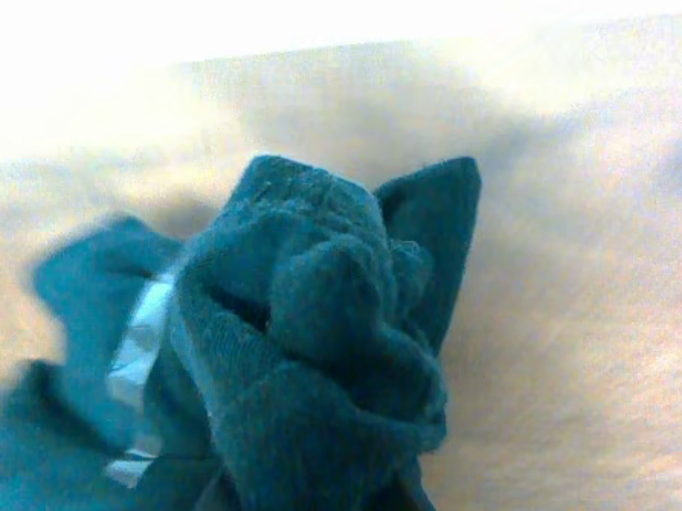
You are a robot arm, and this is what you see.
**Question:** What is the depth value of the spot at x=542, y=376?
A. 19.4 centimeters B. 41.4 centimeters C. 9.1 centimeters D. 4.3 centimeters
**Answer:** A

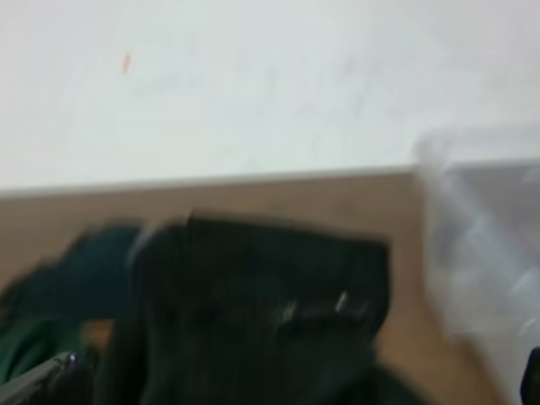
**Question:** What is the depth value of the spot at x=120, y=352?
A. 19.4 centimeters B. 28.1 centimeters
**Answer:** B

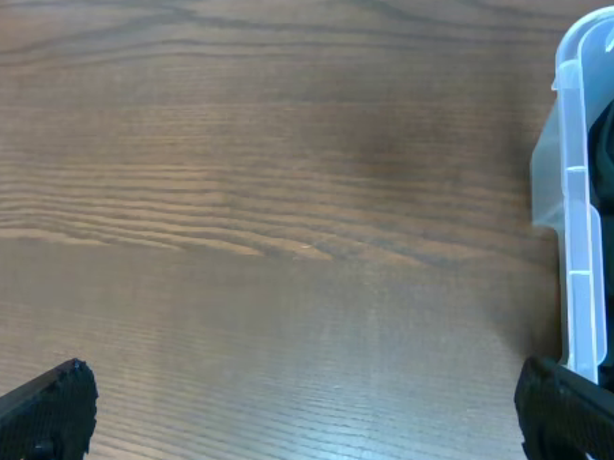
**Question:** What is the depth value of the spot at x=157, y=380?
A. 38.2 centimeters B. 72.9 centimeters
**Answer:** A

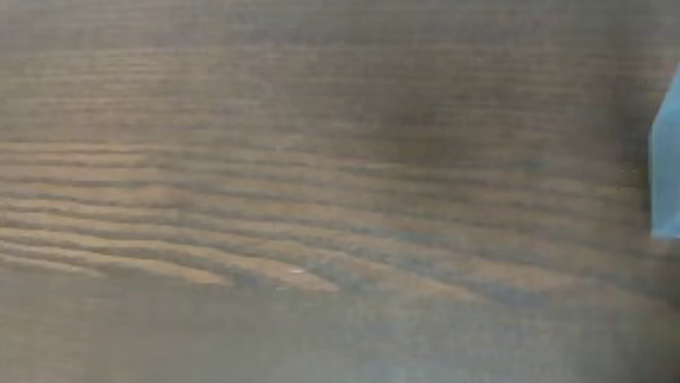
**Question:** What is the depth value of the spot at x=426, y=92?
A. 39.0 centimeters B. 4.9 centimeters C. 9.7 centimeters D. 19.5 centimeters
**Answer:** A

